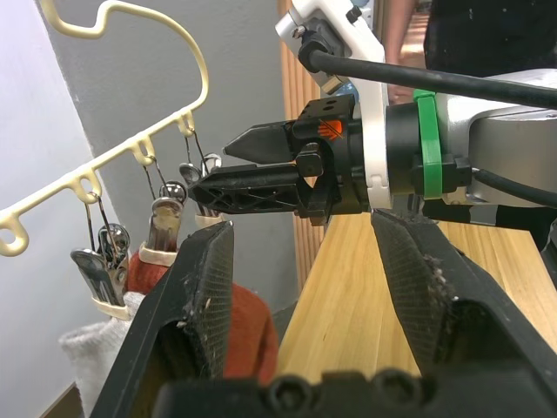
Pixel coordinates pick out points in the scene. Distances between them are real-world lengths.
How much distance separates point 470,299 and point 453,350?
12 mm

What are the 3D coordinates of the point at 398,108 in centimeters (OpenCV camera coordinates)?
(5.6, -4.8, 16.7)

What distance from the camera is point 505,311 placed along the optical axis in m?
0.062

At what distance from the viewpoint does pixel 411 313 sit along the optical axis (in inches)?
3.07

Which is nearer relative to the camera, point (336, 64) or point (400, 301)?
point (400, 301)

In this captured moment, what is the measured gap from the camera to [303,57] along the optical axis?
0.142m

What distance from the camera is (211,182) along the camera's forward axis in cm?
18.3

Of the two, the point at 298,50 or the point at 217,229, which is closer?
the point at 217,229

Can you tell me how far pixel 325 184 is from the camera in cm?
17.3

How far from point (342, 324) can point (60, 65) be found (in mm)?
822

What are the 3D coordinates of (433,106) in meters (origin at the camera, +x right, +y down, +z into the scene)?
(0.069, -0.046, 0.158)

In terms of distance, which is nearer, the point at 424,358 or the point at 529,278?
the point at 424,358

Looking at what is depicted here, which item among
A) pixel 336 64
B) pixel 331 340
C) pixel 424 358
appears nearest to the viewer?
pixel 424 358

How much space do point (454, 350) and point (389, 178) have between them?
0.111 m

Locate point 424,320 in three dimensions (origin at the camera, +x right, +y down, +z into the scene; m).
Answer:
(0.029, 0.024, 0.072)

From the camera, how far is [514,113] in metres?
0.144

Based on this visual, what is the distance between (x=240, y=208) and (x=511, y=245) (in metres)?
0.440

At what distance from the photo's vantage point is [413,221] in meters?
0.085

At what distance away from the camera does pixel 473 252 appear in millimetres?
446

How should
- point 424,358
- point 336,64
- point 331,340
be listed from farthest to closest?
point 331,340 → point 336,64 → point 424,358

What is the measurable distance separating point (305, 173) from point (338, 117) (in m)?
0.033

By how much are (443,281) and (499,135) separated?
11.2 cm

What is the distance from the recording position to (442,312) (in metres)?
0.064
